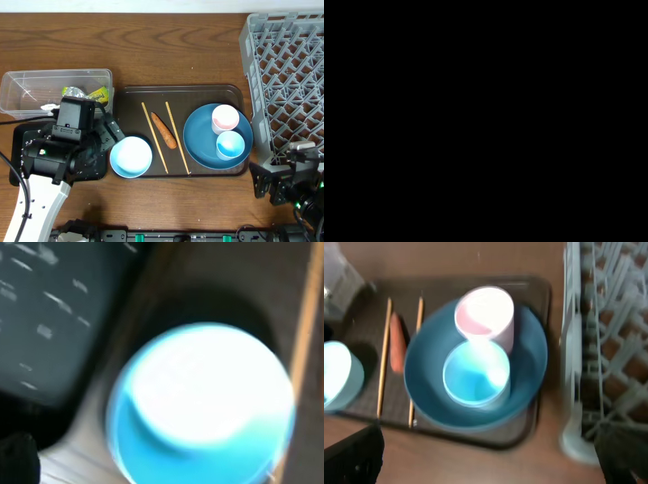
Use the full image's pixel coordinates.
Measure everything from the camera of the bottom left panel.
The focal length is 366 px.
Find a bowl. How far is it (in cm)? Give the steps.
Pixel: (203, 416)
Edges: (123, 366), (275, 464)
Span in pixels = √((275 - 123)² + (464 - 366)²) = 181 px
True span ≈ 12.4 cm
Depth = focal length × true span / span in pixels = 366 × 12.4 / 181 = 25.1 cm
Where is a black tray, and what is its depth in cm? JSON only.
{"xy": [12, 242], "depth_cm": 22.6}
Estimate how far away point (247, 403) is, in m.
0.28
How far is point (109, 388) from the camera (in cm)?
25.3
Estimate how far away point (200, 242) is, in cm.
26.2
